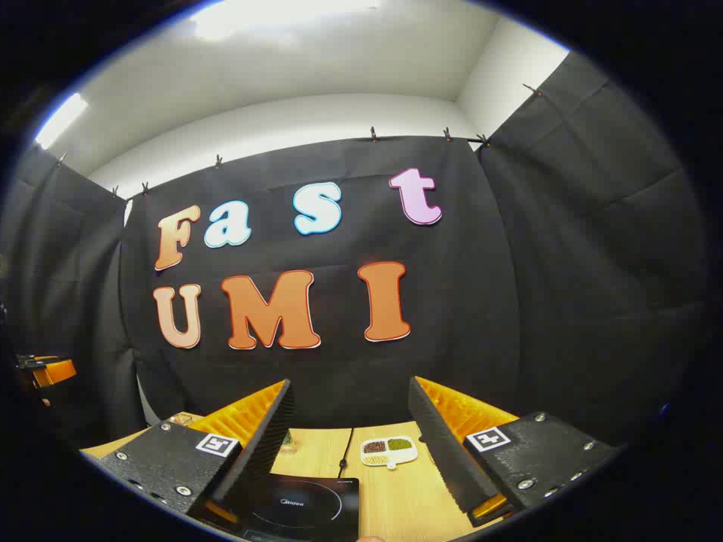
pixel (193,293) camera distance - 78 centimetres
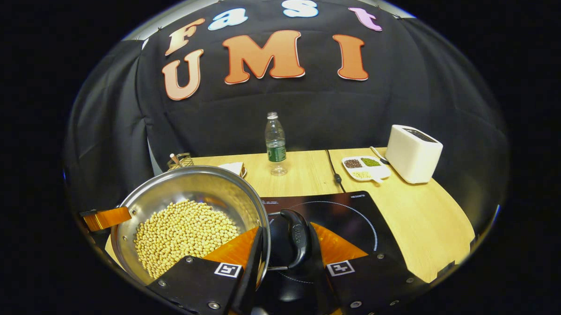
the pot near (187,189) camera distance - 22 centimetres
